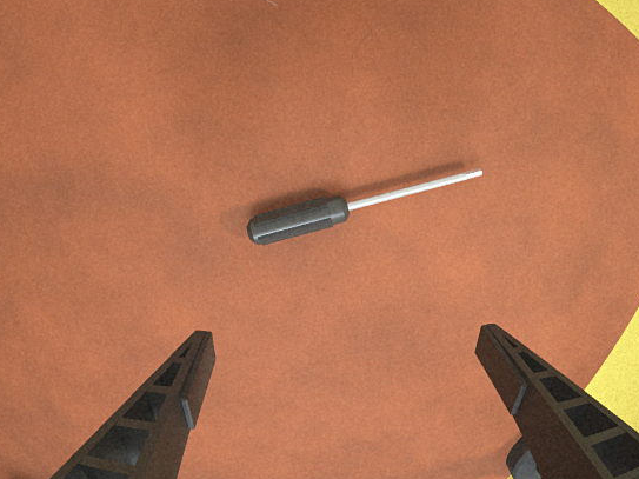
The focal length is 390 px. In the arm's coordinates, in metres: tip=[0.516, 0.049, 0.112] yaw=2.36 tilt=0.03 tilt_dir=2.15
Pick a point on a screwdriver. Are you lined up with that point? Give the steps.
Screwdriver: pixel (328, 211)
Where the gripper would land: (328, 243)
Gap right in the picture ≈ -0.002 m
Gap up in the picture ≈ 0.023 m
Picture right, in the arm's axes = (cos(yaw), sin(yaw)) = (cos(2.36), sin(2.36)) = (-0.710, 0.704)
Picture up, in the arm's axes = (-sin(yaw), cos(yaw)) = (-0.704, -0.710)
Move = gap right × picture right + gap up × picture up = -0.002 × (-0.710, 0.704) + 0.023 × (-0.704, -0.710) = (-0.015, -0.018) m
Target = tip + move = (0.516, 0.049) + (-0.015, -0.018) = (0.501, 0.031) m
Distance to move = √((-0.015)² + (-0.018)²) = 0.023 m
Lined up (within 0.02 m)? 0.023 ≥ 0.02, so no
